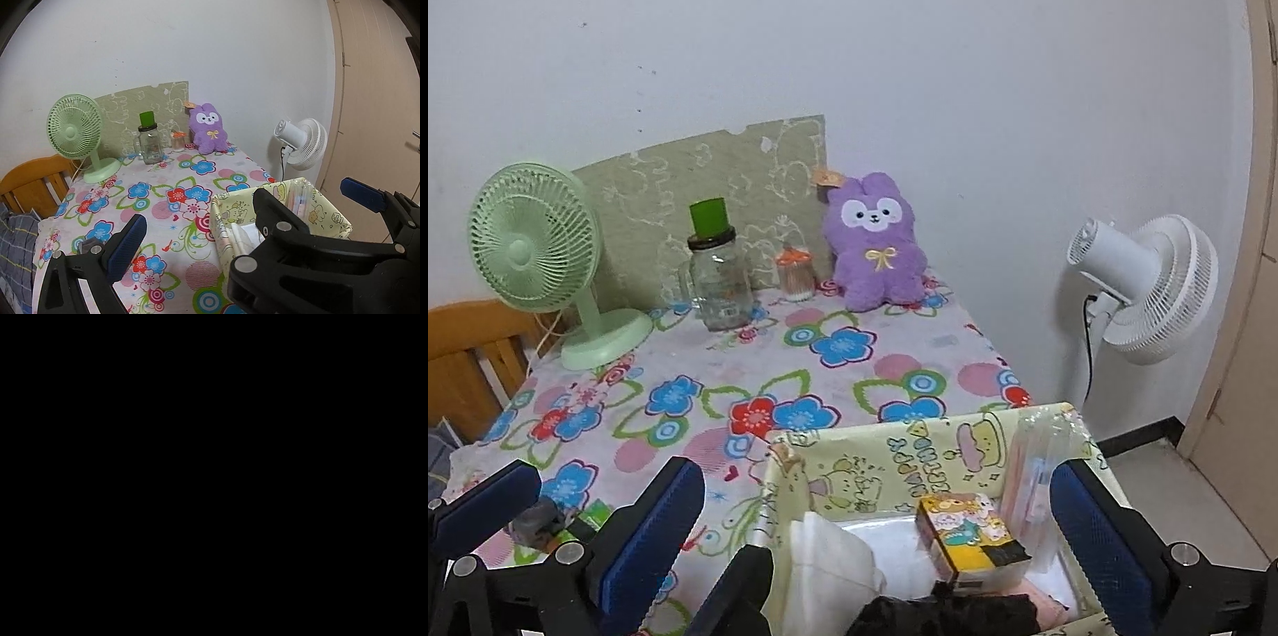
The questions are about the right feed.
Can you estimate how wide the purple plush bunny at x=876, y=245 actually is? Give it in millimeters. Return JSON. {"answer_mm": 125}
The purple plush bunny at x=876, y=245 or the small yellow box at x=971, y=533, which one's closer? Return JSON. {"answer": "small yellow box"}
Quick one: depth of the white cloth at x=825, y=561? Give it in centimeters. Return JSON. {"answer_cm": 20.9}
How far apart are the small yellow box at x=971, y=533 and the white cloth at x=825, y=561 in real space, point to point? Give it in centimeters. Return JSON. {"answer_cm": 8.7}
